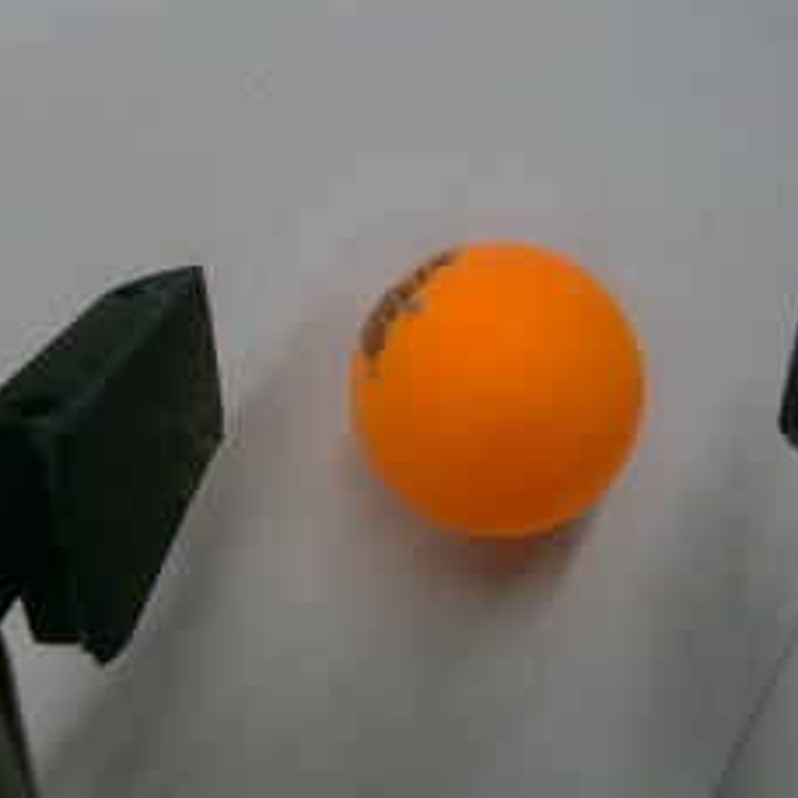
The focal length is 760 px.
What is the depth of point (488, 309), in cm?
9.1
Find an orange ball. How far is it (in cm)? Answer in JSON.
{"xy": [495, 390], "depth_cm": 8.8}
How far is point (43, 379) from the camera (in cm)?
7.2
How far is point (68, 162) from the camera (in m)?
0.13
